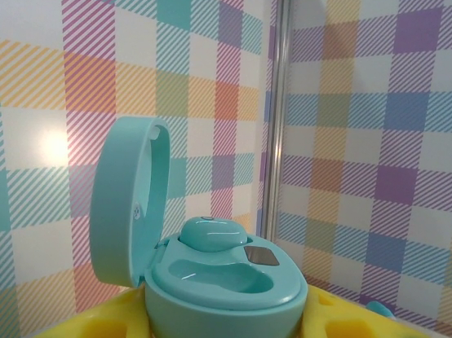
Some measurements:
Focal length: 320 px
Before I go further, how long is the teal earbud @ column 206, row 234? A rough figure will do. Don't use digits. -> Two centimetres.
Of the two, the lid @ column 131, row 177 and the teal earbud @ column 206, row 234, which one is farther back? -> The teal earbud.
